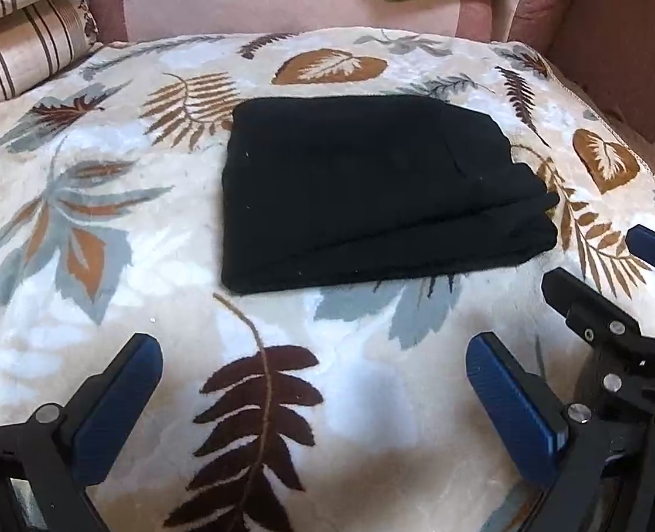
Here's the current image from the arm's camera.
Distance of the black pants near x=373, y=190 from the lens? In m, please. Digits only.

0.202

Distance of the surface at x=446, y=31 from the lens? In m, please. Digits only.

0.563

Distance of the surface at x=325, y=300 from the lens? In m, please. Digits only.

0.193

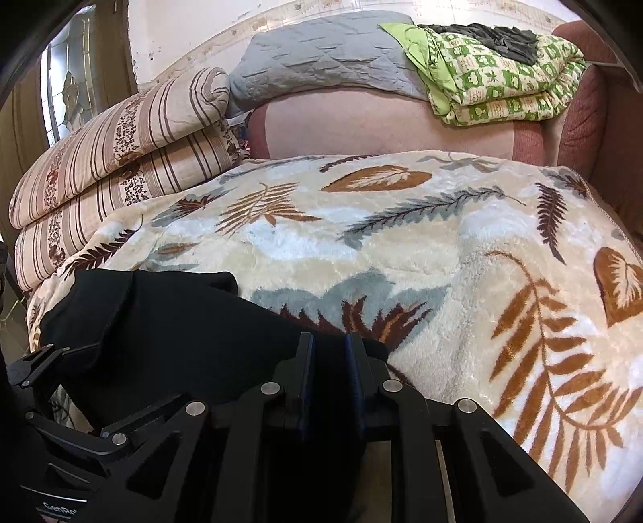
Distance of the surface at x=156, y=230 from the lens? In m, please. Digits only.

0.324

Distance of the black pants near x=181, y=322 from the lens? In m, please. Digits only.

0.125

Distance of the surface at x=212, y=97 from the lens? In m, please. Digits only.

0.356

